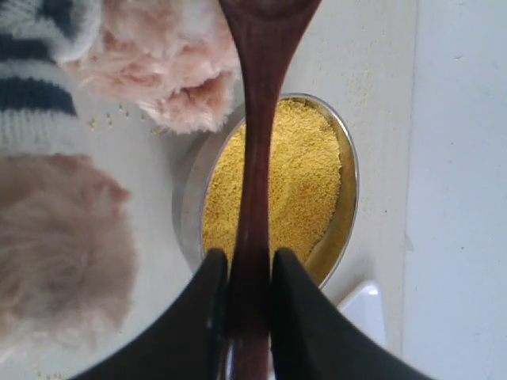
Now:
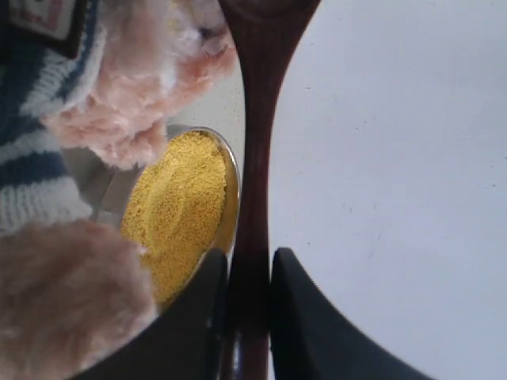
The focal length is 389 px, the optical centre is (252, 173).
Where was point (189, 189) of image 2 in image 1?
[296, 170]
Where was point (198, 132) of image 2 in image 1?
[302, 103]
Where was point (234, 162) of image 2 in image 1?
[349, 140]
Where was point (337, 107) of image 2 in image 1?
[497, 75]
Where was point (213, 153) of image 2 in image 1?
[322, 128]
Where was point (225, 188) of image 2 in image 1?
[340, 170]
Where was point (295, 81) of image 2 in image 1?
[439, 51]
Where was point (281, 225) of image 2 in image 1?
[425, 224]
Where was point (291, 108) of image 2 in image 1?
[435, 84]
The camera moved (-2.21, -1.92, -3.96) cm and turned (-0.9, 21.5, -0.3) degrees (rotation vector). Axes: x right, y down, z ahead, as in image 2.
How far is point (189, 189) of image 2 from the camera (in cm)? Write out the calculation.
In image 1: (296, 170)
Lens distortion: small
Without the rotation = (296, 170) rotated by (0.9, -21.5, 0.3) degrees = (147, 163)
Parallax in x = 147 - 189 = -42 px
Pixels from centre = 147 - 252 = -105 px
Depth = (focal length * move right - pixels from centre * move ahead) / parallax = (389 * (-2.21) - (-105) * (-3.96)) / (-42) = (-859.69 - 415.8) / (-42) = -1275.49 / (-42) = 30.4 cm
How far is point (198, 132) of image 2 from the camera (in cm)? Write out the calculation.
In image 1: (302, 103)
Lens distortion: small
Without the rotation = (302, 103) rotated by (0.9, -21.5, 0.3) degrees = (154, 95)
Parallax in x = 154 - 198 = -44 px
Pixels from centre = 154 - 252 = -98 px
Depth = (focal length * move right - pixels from centre * move ahead) / parallax = (389 * (-2.21) - (-98) * (-3.96)) / (-44) = (-859.69 - 388.08) / (-44) = -1247.77 / (-44) = 28.4 cm
